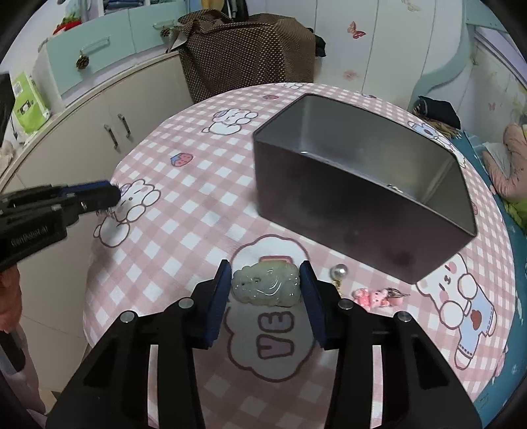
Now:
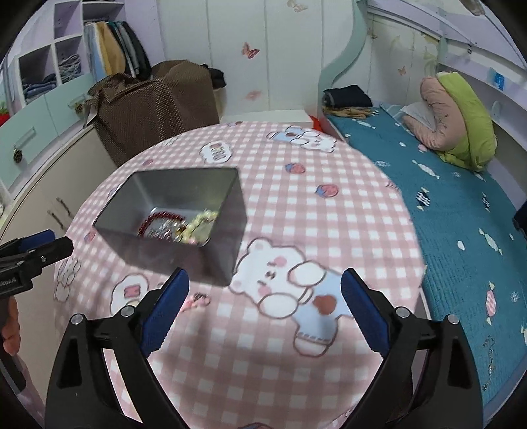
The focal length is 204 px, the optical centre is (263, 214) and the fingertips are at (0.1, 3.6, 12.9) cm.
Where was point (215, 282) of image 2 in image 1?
[405, 277]
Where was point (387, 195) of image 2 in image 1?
[502, 231]
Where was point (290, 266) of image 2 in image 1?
[459, 275]
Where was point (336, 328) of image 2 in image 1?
[477, 344]
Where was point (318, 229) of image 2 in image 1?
[472, 244]
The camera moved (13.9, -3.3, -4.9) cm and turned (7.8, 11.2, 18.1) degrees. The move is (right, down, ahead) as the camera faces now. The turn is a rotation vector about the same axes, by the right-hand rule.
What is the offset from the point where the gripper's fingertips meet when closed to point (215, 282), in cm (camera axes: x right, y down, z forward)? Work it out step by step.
Match in image 1: (405, 277)
Lens distortion: too large to triangulate
Depth by eye ≈ 17.5 cm
Right of the camera ≈ -4.4 cm
Down from the camera ≈ 6.2 cm
From the fingertips = (right, down, depth) − fingertips = (-4.4, 6.2, 17.5) − (0.1, 3.6, 12.9) = (-4.5, 2.6, 4.6) cm
If I closed now, would that point be between the fingertips? no
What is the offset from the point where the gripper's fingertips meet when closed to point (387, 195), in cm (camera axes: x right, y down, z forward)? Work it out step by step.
Match in image 1: (502, 231)
Lens distortion: too large to triangulate
Depth by eye ≈ 24.7 cm
Right of the camera ≈ 17.4 cm
Down from the camera ≈ -2.6 cm
From the fingertips = (right, down, depth) − fingertips = (17.4, -2.6, 24.7) − (0.1, 3.6, 12.9) = (17.3, -6.2, 11.8) cm
If I closed now, would that point be between the fingertips? no
